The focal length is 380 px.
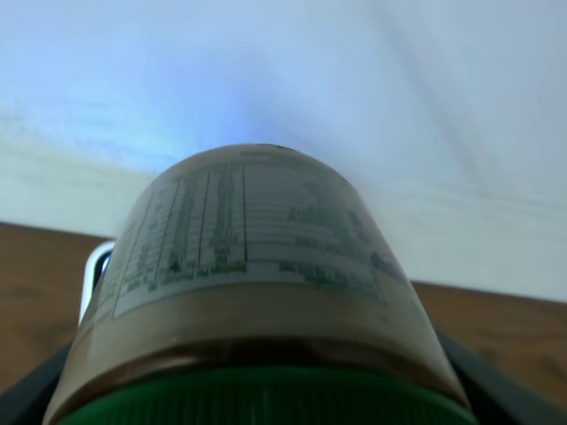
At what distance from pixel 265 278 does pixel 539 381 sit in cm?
46.3

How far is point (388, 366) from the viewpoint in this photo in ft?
0.195

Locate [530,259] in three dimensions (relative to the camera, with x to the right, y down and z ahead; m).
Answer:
(0.244, 0.046, 0.401)

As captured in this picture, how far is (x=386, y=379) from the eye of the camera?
0.058m

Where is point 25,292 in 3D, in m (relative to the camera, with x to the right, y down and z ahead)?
(-0.251, 0.078, 0.350)

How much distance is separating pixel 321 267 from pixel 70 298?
0.367 m

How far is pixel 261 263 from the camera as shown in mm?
65

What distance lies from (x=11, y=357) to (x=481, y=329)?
0.465 m

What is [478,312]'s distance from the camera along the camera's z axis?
0.441 meters

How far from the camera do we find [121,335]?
0.193 feet

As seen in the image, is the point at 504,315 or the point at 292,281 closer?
the point at 292,281

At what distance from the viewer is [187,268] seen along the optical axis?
6.6cm

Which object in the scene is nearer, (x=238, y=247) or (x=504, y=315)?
(x=238, y=247)

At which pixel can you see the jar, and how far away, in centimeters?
(252, 260), 6.6 centimeters

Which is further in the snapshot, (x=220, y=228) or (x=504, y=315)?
(x=504, y=315)

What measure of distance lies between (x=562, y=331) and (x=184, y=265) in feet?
1.705

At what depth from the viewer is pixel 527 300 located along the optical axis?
1.527ft

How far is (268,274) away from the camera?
0.064 m
